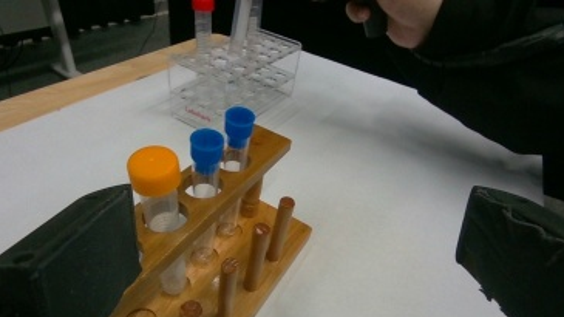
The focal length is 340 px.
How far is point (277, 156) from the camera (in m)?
0.226
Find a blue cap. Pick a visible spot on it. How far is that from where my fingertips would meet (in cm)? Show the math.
Where the fingertips would meet: at (294, 208), depth ≈ 11.4 cm
Blue cap: at (240, 116), depth ≈ 18.4 cm
Ahead = object depth - fingertip depth = 18.4 - 11.4 = 7.0 cm
Right of the fingertips ≈ -2.4 cm
Down from the fingertips ≈ -4.5 cm
Total distance = √(ahead² + right² + down²) = √(7.0² + (-2.4)² + (-4.5)²) = 8.7 cm
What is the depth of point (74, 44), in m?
2.006
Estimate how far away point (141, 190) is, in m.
0.137
